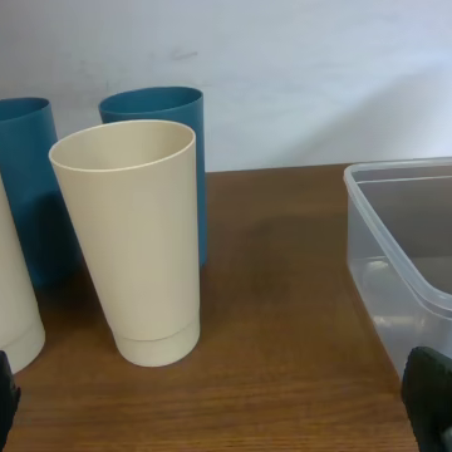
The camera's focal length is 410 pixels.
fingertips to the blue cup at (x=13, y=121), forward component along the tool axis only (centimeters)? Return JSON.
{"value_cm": 25.8}
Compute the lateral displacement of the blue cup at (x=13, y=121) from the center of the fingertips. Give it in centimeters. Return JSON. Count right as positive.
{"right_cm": -16.1}
